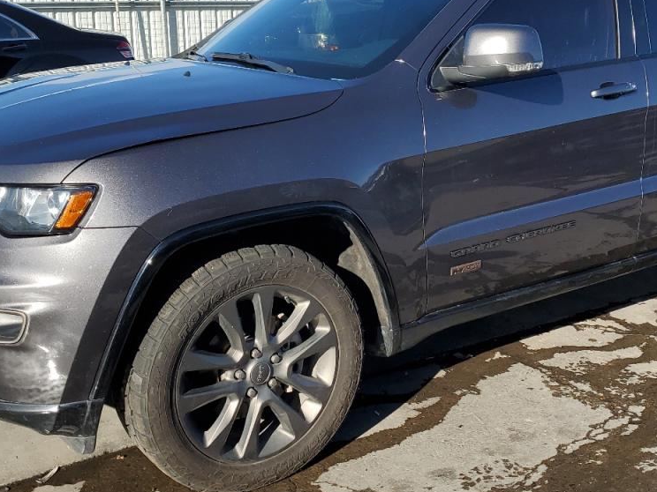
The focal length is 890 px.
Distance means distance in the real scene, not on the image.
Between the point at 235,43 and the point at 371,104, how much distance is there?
1104 millimetres

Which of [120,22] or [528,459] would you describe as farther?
[120,22]

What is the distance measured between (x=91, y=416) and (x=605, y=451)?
6.20 ft

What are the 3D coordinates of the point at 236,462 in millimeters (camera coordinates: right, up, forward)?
(-309, -729, 3043)

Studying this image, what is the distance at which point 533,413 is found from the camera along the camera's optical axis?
367 centimetres

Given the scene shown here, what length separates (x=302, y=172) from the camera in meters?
2.90

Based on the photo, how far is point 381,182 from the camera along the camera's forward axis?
10.0 ft

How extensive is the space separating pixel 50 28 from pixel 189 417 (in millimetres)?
6770

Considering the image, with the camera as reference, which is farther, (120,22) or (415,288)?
(120,22)

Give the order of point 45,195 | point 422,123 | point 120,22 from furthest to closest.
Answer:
point 120,22, point 422,123, point 45,195

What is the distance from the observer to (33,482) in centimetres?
324

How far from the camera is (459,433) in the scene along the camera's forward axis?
11.6 ft

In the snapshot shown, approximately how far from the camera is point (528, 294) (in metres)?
3.63

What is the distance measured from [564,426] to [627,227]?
3.02 feet

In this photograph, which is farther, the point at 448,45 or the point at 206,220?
the point at 448,45

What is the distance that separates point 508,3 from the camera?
347 cm

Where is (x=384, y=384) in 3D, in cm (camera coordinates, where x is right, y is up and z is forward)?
(25, -62, 398)

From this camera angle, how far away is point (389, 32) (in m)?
3.40

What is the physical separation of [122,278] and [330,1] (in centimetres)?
181

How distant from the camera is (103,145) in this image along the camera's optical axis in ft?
8.78

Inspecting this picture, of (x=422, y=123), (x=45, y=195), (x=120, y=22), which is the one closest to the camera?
(x=45, y=195)

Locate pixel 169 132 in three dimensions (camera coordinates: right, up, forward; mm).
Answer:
(-490, 353, 2754)

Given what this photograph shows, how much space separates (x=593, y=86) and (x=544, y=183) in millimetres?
496
